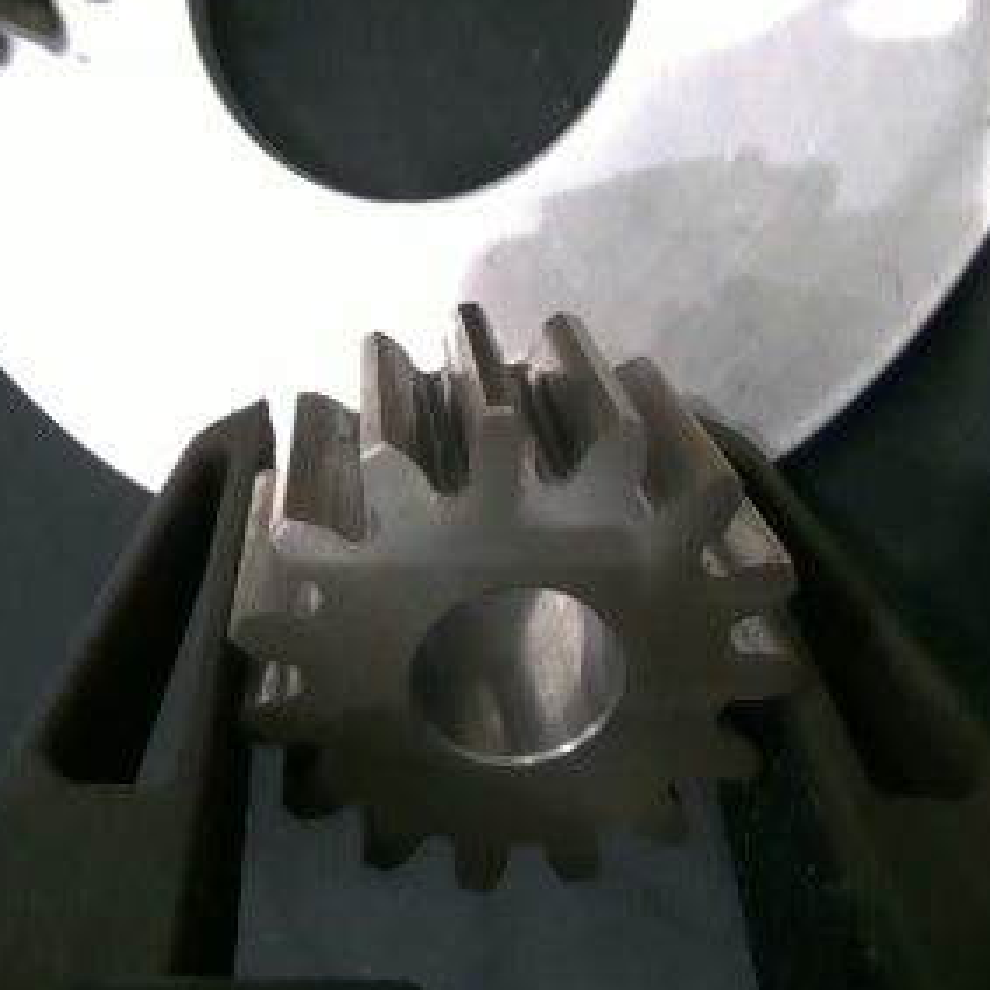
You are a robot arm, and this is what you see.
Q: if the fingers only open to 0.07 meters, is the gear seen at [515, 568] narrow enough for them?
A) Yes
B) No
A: A
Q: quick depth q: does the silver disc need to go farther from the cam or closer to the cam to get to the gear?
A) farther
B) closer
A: B
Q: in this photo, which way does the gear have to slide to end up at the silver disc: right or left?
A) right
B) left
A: A
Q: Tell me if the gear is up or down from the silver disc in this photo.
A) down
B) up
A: A
